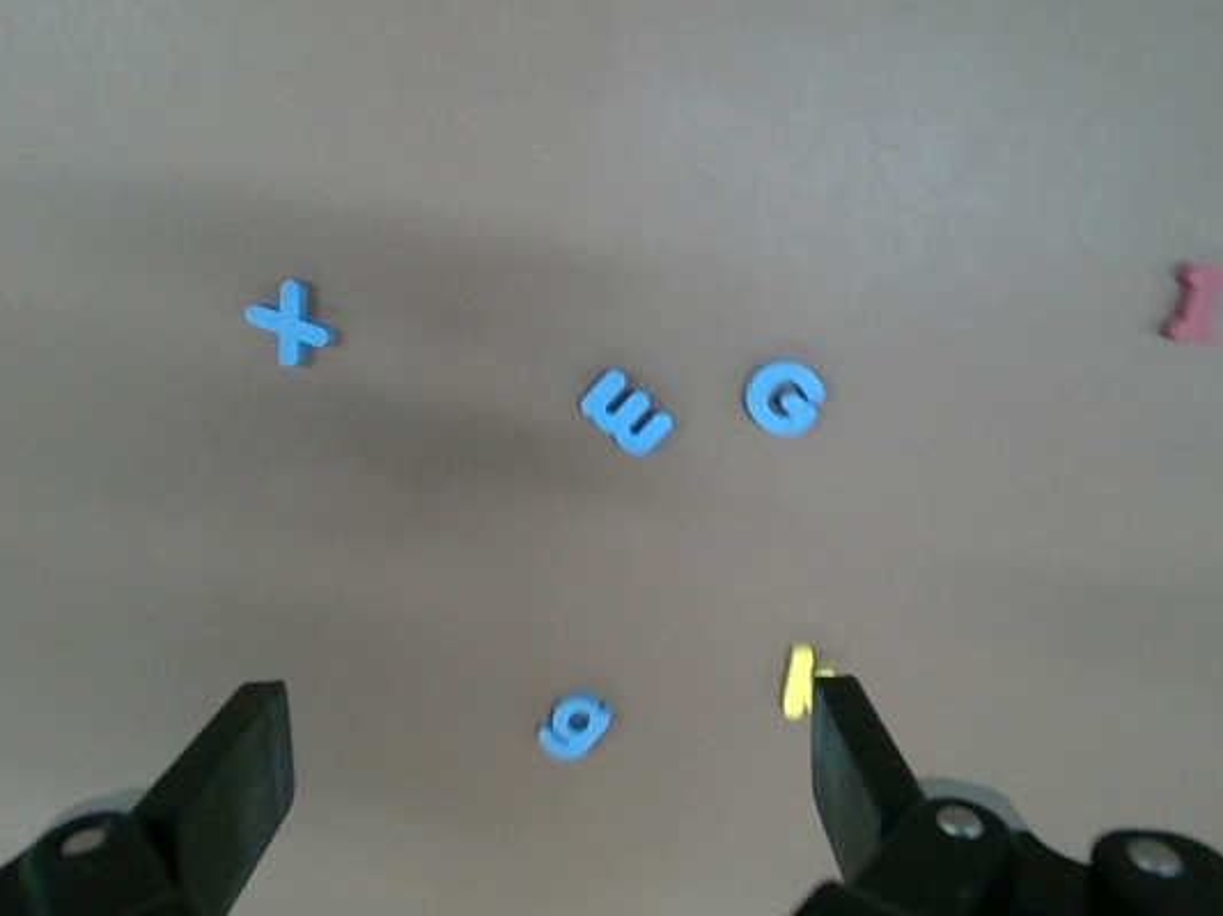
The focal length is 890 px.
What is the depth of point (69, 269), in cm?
39.3
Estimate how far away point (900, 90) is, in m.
0.352
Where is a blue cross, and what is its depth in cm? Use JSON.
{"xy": [287, 320], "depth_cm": 38.4}
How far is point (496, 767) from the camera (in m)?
0.425
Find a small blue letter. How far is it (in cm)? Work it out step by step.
Position in the image: (785, 393)
Opposite edges: (767, 430), (800, 364)
Apparent size = sqrt((800 - 767)^2 + (430 - 364)^2) = 74 px
Real size ≈ 3.1 cm
Depth = focal length * real size / apparent size = 890 * 3.1 / 74 = 37.3 cm
